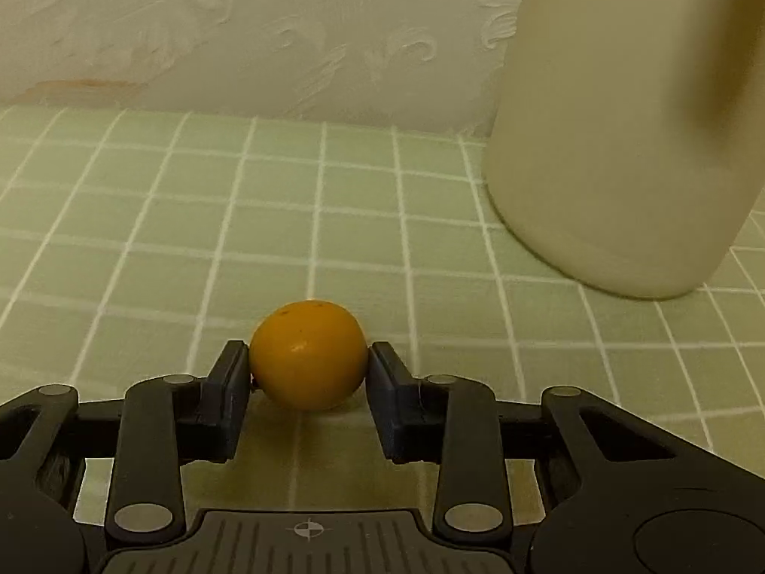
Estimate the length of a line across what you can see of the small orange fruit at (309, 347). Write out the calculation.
Actual size ≈ 2.8 cm
Edges: (309, 300), (309, 412)
Size in pixels = 412 - 300 = 112 px
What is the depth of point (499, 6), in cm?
26.8
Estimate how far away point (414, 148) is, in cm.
26.8
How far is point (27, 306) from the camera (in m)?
0.18
